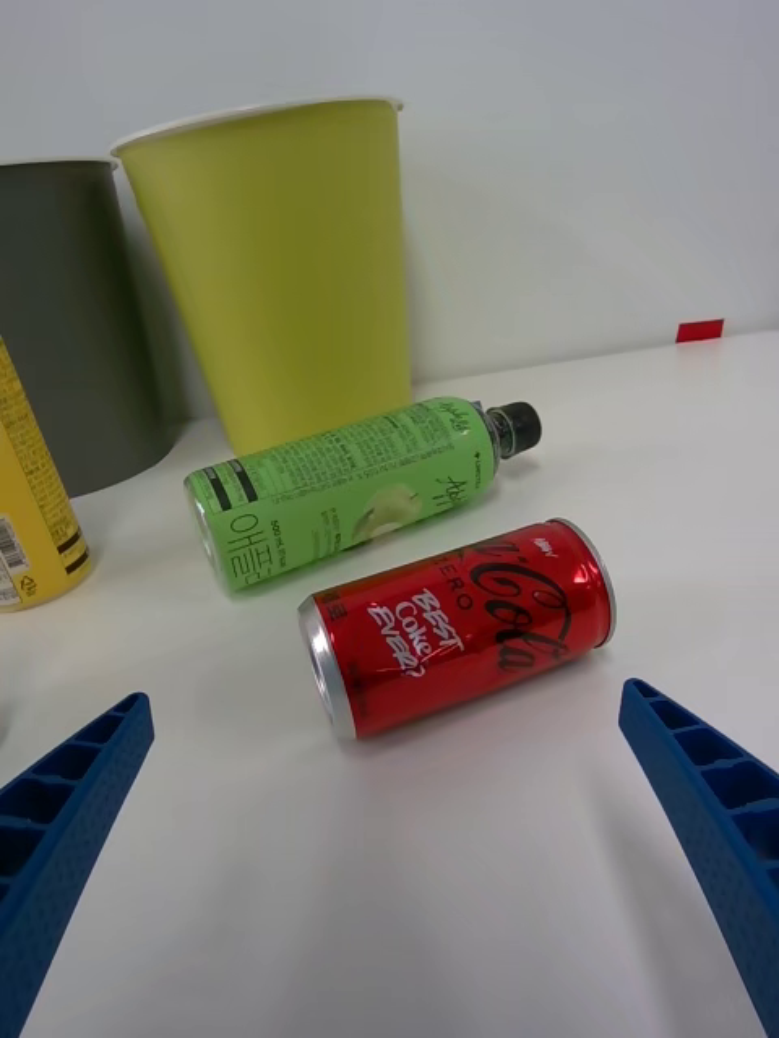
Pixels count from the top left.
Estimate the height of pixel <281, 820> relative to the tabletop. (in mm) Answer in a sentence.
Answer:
Its height is 0 millimeters.
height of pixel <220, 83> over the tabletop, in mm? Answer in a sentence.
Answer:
Its height is 273 millimeters.
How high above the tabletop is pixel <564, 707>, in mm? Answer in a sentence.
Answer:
It's 0 millimeters up.
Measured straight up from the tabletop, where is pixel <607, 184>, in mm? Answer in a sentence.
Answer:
It's 151 millimeters up.
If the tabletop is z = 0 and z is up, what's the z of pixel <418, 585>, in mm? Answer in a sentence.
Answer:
Its height is 52 millimeters.
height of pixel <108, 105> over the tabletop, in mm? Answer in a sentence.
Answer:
It's 273 millimeters up.
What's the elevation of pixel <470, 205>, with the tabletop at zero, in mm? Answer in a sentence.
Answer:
It's 152 millimeters up.
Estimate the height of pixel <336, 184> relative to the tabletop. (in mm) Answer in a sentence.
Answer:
Its height is 183 millimeters.
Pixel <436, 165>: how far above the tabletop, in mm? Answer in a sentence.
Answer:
It's 188 millimeters up.
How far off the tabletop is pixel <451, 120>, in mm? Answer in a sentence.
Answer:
Its height is 220 millimeters.
